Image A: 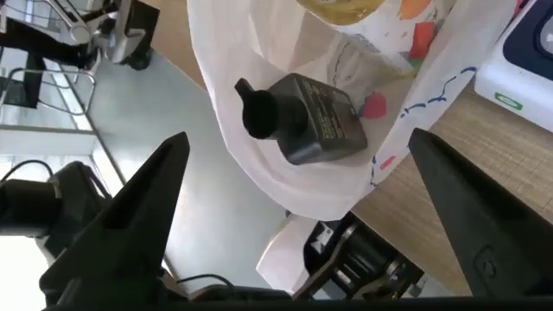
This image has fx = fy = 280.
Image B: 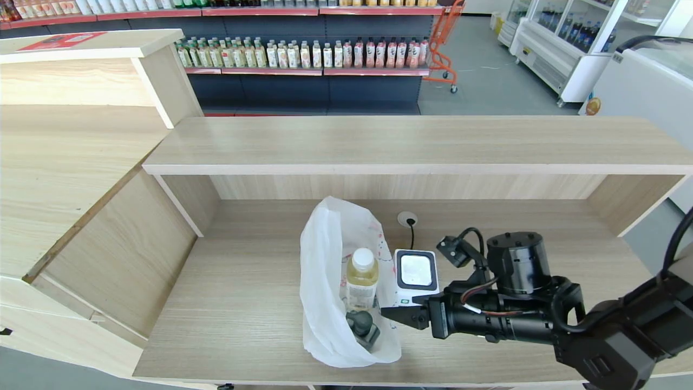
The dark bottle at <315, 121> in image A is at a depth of 195mm.
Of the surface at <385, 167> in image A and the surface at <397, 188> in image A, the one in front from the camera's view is the surface at <385, 167> in image A.
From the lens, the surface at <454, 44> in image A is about 172mm away.
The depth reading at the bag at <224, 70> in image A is 187mm.
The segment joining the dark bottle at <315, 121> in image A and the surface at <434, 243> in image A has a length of 144mm.
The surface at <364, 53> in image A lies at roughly 270mm from the camera.
